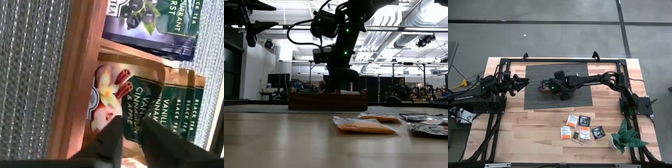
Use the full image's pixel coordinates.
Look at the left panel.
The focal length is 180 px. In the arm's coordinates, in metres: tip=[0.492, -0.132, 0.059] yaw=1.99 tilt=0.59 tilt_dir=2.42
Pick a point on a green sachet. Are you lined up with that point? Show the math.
Green sachet: pixel (144, 105)
Going straight down, the gripper lands at: (115, 114)
Gap right in the picture: about 0.017 m
Gap up in the picture: about 0.007 m
Picture right, in the arm's axes = (cos(yaw), sin(yaw)) = (cos(1.99), sin(1.99)) = (-0.407, 0.913)
Picture up, in the arm's axes = (-sin(yaw), cos(yaw)) = (-0.913, -0.407)
Move = gap right * picture right + gap up * picture up = 0.017 * (-0.407, 0.913) + 0.007 * (-0.913, -0.407) = (-0.013, 0.013) m
Goal = tip + move = (0.492, -0.132) + (-0.013, 0.013) = (0.479, -0.119) m
Distance to move = sqrt((-0.013)^2 + 0.013^2) = 0.018 m
Lined up (within 0.02 m)? 0.018 < 0.02, so yes
